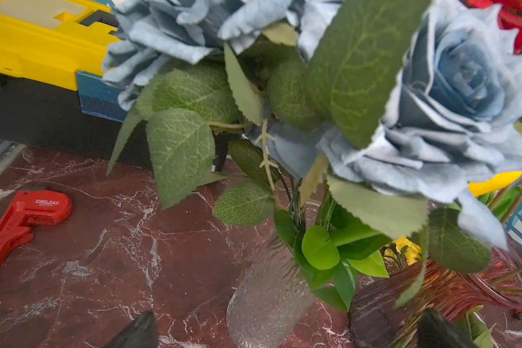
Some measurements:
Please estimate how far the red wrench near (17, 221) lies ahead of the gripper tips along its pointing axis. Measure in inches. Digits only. 7.7
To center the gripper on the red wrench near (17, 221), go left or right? left
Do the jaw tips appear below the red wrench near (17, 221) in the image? yes
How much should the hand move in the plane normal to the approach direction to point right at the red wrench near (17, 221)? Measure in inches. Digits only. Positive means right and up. (-12.8, -4.2)
